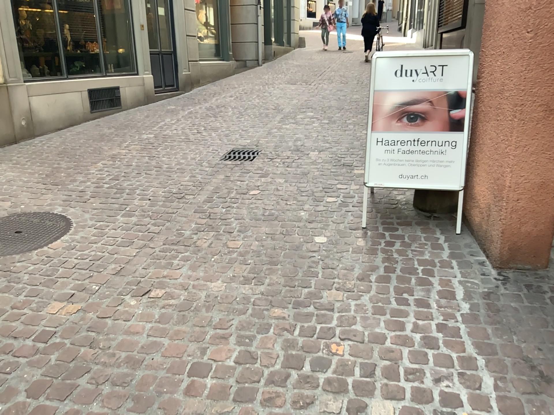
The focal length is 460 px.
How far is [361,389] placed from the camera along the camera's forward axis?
182 centimetres

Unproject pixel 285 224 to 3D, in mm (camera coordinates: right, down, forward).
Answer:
(94, 121, 3273)

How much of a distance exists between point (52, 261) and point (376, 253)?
2039 millimetres

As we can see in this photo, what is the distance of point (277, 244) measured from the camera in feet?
9.86

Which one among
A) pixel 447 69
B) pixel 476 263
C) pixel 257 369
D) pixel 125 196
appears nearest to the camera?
pixel 257 369

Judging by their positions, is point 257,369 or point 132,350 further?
point 132,350

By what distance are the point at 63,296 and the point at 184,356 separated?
94cm

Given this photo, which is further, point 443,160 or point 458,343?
point 443,160

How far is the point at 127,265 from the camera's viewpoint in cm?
286

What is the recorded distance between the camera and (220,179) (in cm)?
427

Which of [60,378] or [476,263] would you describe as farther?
[476,263]

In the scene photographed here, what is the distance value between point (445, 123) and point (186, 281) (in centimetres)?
189

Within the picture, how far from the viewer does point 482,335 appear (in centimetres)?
208

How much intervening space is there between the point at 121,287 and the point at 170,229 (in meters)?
0.76

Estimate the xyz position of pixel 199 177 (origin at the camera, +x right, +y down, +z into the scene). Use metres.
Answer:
(-0.69, -0.29, 4.34)

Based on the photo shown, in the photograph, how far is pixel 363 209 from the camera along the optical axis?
3449mm

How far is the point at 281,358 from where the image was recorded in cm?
201

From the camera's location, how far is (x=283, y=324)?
87.8 inches

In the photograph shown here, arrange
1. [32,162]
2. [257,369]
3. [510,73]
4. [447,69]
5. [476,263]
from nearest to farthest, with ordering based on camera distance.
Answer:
[257,369]
[510,73]
[476,263]
[447,69]
[32,162]

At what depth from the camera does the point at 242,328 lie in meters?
2.22

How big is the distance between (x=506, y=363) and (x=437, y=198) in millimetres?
1618

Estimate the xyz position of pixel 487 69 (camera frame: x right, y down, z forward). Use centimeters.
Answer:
(126, -81, 271)

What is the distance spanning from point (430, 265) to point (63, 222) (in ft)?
8.59
